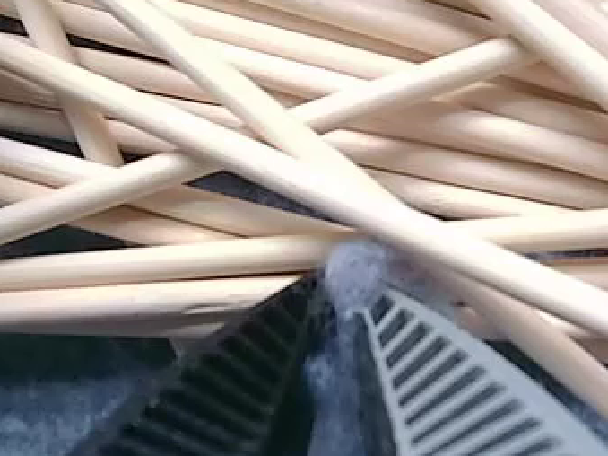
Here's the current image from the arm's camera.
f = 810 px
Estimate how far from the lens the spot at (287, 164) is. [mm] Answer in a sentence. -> Measured from the camera, the spot at (287, 164) is 116mm away.
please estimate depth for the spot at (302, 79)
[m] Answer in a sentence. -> The spot at (302, 79) lies at roughly 0.132m from the camera.
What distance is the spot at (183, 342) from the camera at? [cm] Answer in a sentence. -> The spot at (183, 342) lies at roughly 14.0cm from the camera.
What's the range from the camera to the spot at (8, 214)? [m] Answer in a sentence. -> The depth of the spot at (8, 214) is 0.135m.
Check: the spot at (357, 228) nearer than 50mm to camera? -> No
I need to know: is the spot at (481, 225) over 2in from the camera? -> Yes
